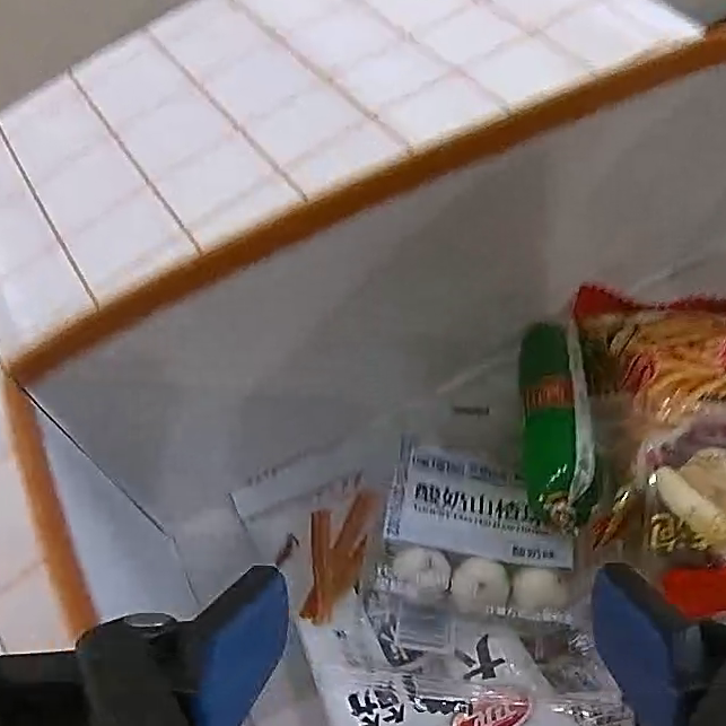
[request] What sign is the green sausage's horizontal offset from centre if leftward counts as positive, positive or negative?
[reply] Negative.
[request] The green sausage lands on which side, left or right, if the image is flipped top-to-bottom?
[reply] Right.
